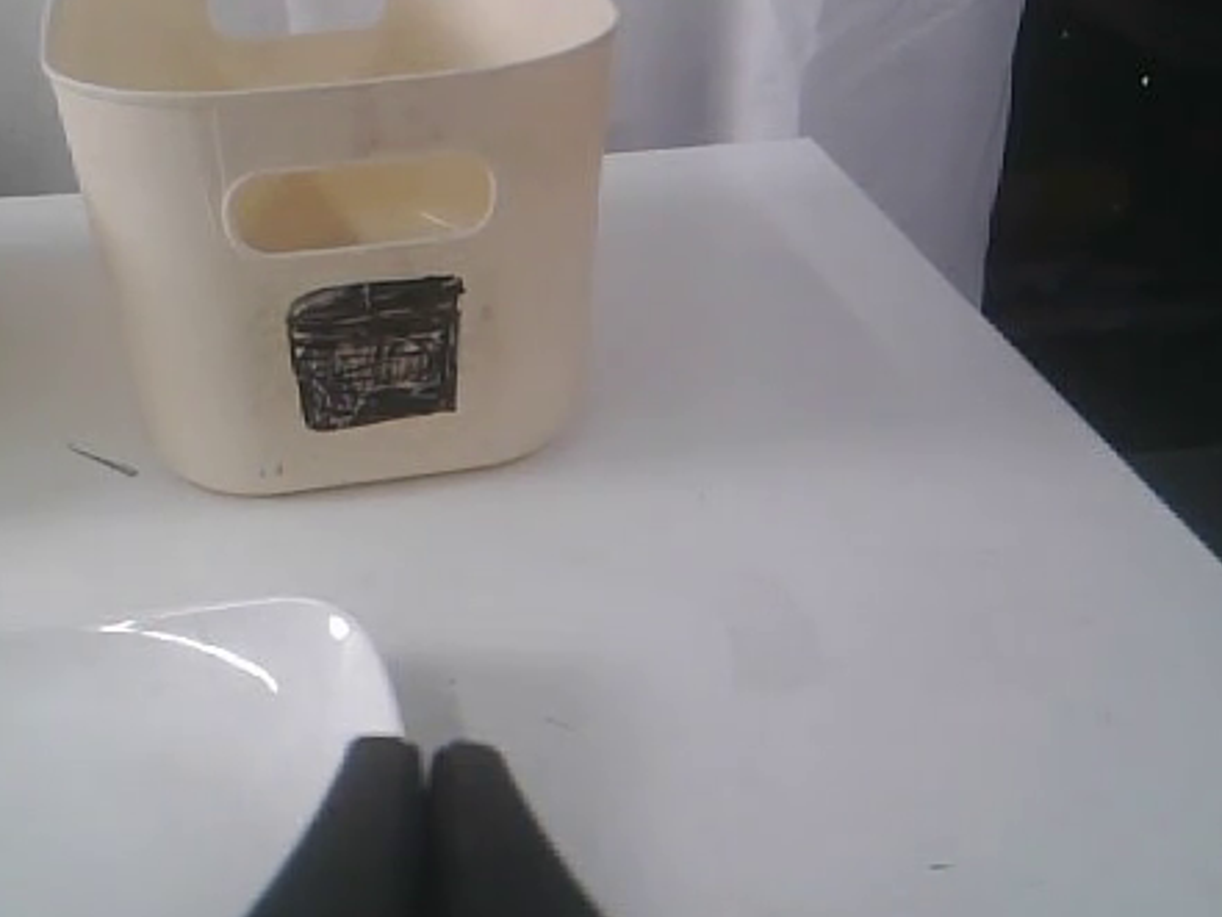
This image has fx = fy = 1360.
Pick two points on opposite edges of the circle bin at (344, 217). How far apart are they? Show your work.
Physical size ≈ 15.2 cm
Edge pixels: (89, 220), (599, 169)
Size in pixels = √((599 - 89)² + (220 - 169)²) = 513 px
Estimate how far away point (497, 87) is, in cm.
37.1
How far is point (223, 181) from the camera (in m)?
0.37
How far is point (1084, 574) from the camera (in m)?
0.40
